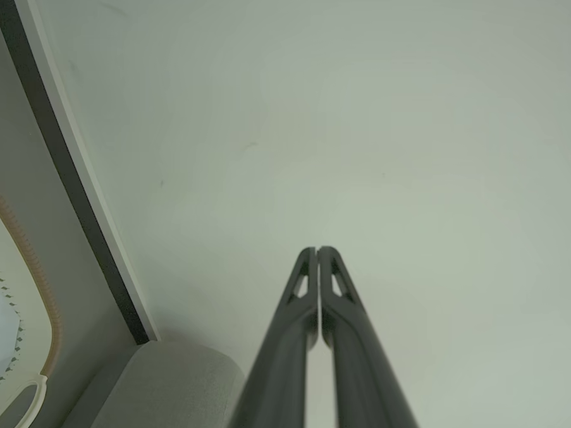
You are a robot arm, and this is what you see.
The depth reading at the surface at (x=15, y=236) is 384 mm.
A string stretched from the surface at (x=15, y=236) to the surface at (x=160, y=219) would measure 287 mm.
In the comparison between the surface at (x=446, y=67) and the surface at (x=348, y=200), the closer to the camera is the surface at (x=446, y=67).
